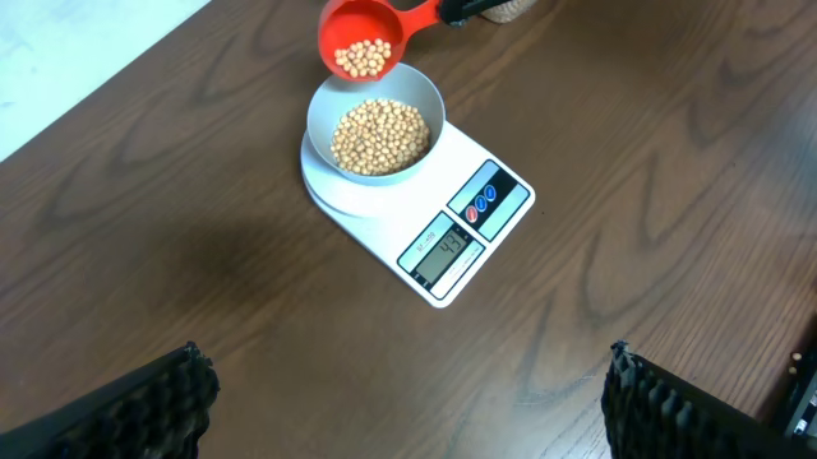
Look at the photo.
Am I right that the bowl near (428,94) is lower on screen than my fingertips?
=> Nope.
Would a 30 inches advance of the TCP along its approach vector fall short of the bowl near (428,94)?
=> nope
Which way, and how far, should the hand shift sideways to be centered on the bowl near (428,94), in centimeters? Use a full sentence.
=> Taken left-right from the claw, the bowl near (428,94) is located 1.6 centimeters right.
